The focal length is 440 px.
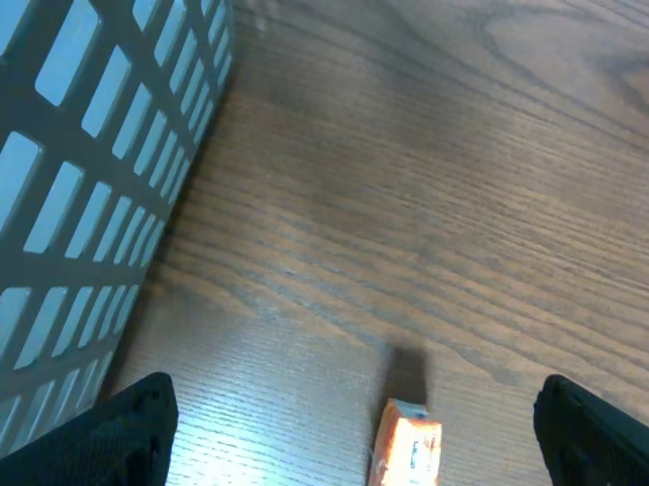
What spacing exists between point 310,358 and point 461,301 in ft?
0.35

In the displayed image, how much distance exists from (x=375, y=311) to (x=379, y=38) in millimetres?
195

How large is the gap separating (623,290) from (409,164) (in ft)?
0.59

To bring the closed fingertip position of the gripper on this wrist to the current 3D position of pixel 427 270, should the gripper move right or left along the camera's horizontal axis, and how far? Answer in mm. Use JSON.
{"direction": "right", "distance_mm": 65}

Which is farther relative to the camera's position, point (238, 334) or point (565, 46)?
point (565, 46)

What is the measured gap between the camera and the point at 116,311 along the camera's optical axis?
0.839 ft

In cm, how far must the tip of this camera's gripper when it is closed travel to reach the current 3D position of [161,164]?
18.3

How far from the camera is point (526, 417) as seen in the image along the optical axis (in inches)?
11.18

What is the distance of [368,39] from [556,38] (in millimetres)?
145

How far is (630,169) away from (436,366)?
8.15 inches

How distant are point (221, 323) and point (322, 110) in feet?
0.52

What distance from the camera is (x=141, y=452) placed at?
8.6 centimetres

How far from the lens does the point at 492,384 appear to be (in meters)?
0.29

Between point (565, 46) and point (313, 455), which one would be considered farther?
point (565, 46)

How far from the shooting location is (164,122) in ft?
0.72

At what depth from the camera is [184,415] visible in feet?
0.91

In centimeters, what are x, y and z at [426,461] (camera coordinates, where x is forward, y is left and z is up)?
(22.7, -5.4, -11.5)

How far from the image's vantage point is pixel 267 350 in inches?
11.16

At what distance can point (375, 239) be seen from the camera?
295 mm

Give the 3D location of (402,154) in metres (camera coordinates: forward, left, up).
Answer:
(0.304, -0.055, 0.062)

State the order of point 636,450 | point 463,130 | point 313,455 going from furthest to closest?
point 463,130
point 313,455
point 636,450

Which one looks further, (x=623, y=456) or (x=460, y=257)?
(x=460, y=257)

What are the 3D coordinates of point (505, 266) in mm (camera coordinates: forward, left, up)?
(297, -125, -16)

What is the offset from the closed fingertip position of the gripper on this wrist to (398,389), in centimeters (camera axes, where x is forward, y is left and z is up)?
(18.8, -4.3, -6.2)

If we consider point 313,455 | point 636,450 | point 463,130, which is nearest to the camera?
point 636,450

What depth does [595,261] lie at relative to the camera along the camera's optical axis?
30.0 centimetres

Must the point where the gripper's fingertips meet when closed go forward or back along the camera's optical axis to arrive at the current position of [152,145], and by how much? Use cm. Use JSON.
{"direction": "forward", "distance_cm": 11.8}
